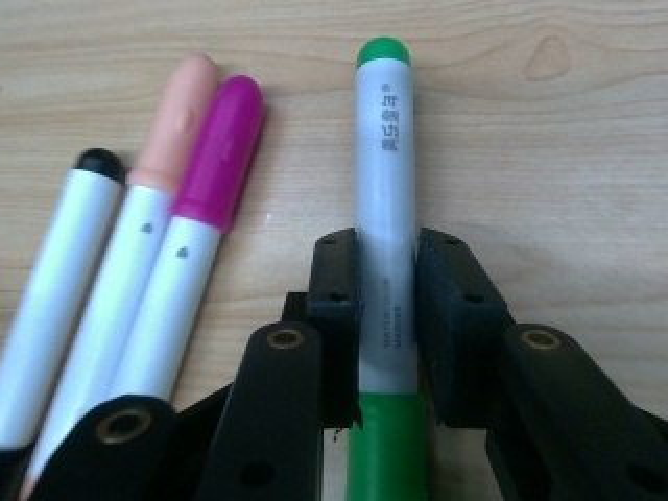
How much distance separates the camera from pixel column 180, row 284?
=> Its depth is about 12.0 centimeters.
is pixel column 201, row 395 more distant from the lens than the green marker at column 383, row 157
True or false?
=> True
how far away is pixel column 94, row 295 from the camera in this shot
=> The camera is 12.7 centimeters from pixel column 94, row 295.
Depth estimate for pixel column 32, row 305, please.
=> Estimated at 13.1 centimeters.
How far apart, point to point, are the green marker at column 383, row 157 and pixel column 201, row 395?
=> Roughly 8.1 centimeters.
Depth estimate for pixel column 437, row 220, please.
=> It's roughly 12.2 centimeters from the lens.
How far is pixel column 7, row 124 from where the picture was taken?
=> Pixel column 7, row 124 sits about 17.5 centimeters away.
